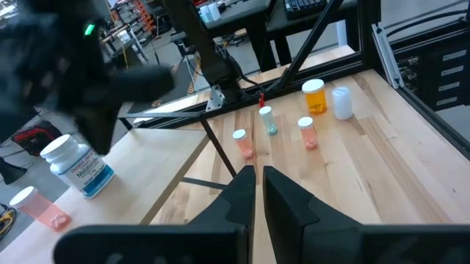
Before I pick it up, is the pink vial at (x=38, y=207) wider than 0.05 m?
No
Given the pink vial at (x=38, y=207) and the wooden tabletop at (x=411, y=176), return the one farther from the camera.
It would be the wooden tabletop.
Between the wooden tabletop at (x=411, y=176) and the pink vial at (x=38, y=207), what's the distance?
They're about 0.489 m apart.
